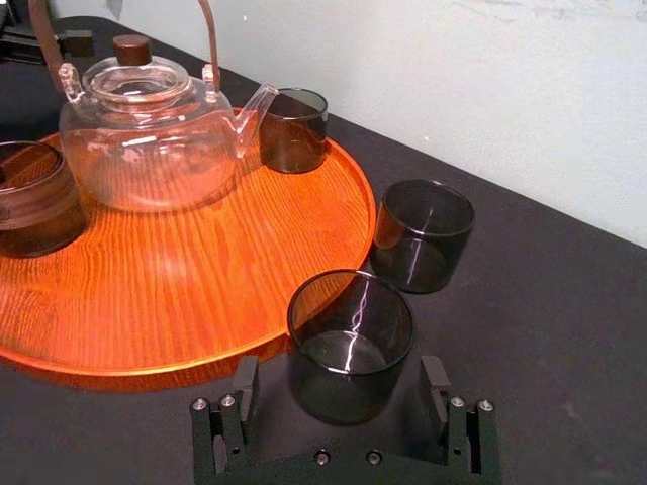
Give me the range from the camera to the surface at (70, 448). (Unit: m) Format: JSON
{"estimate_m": 0.198}
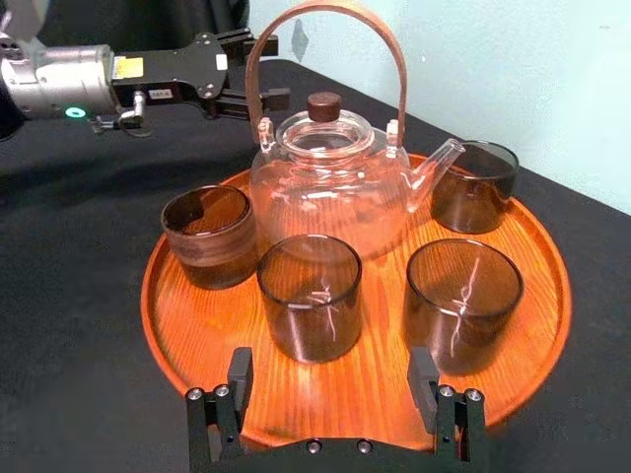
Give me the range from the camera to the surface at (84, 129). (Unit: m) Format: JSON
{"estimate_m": 0.618}
